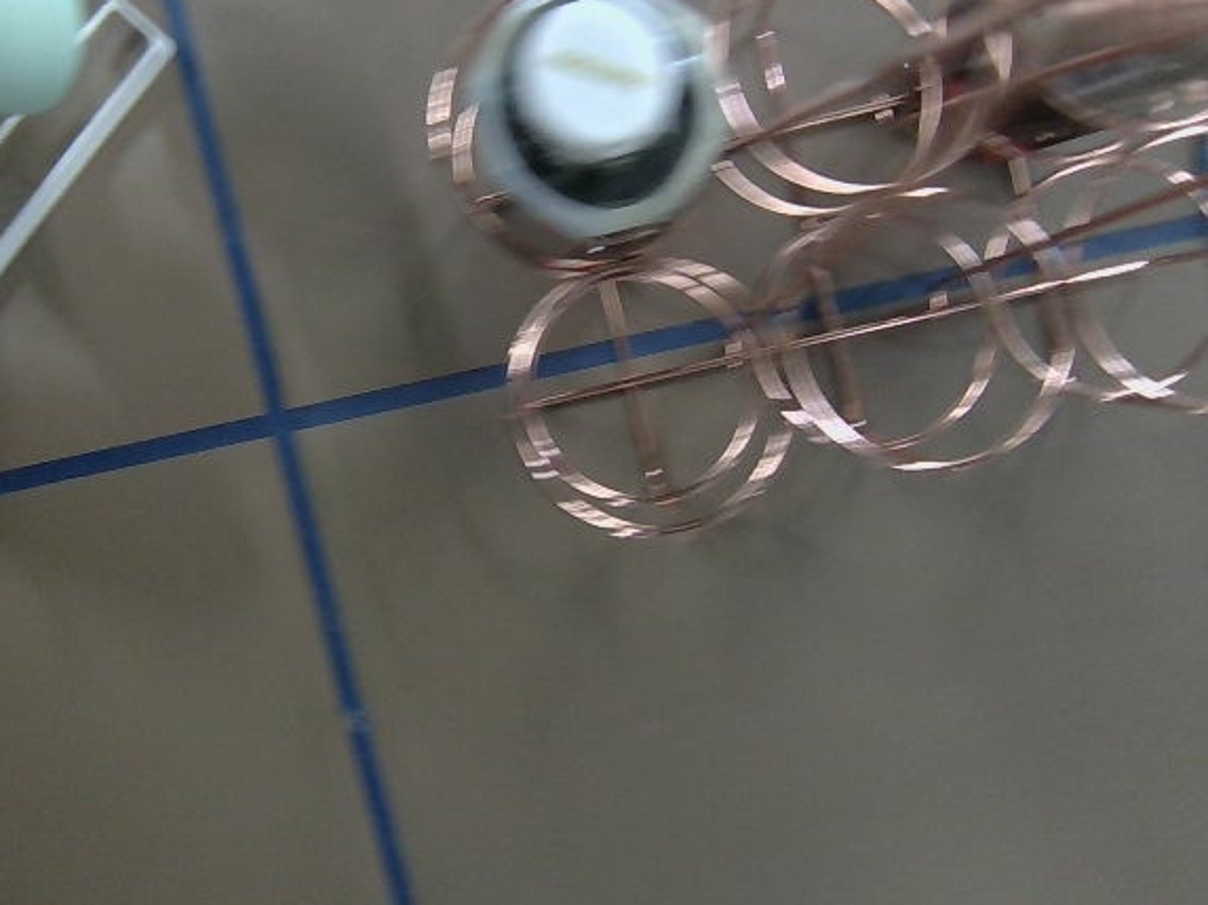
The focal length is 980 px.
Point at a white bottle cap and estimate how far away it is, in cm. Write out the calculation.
Position in the image: (597, 76)
Edges: (518, 102), (675, 54)
Span in pixels = sqrt((675 - 518)**2 + (102 - 54)**2) = 164 px
Physical span ~ 3.5 cm
Depth = focal length * physical span / span in pixels = 980 * 3.5 / 164 = 20.9 cm
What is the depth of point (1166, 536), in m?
0.410
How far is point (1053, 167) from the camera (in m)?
0.400
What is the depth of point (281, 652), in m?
0.432
